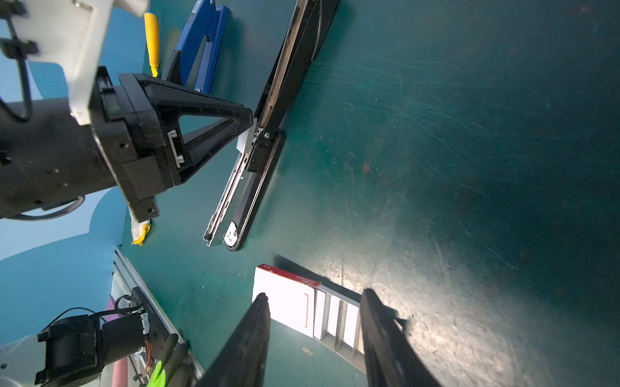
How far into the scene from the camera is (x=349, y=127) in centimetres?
18.6

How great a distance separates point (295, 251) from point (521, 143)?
184 mm

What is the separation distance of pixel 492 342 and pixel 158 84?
256 millimetres

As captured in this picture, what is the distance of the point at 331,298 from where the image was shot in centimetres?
18.8

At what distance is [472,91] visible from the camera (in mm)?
133

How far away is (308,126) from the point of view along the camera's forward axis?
0.214m

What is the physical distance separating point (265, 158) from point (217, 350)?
24.6 cm

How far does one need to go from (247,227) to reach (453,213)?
0.206 m

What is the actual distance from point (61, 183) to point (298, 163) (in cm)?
16.5

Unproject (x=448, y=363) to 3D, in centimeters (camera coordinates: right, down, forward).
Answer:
(8.5, 9.7, 14.3)

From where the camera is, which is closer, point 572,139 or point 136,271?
point 572,139

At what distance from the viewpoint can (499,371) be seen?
12.8 cm

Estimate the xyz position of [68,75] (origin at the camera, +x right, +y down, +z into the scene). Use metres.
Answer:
(-0.121, -0.055, 0.107)

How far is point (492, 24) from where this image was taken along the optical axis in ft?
0.413

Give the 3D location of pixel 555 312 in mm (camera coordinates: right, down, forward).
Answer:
(122, 56, 114)

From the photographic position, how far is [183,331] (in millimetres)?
366

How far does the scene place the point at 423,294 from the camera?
15.2 cm

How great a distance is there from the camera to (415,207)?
15.4 cm

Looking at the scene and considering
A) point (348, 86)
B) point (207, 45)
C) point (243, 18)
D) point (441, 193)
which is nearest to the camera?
point (441, 193)

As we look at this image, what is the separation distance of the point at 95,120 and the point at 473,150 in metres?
0.216

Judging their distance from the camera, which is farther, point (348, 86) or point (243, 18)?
point (243, 18)

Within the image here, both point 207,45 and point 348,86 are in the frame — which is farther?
point 207,45

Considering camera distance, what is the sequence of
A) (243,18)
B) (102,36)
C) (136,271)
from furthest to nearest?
(136,271), (243,18), (102,36)
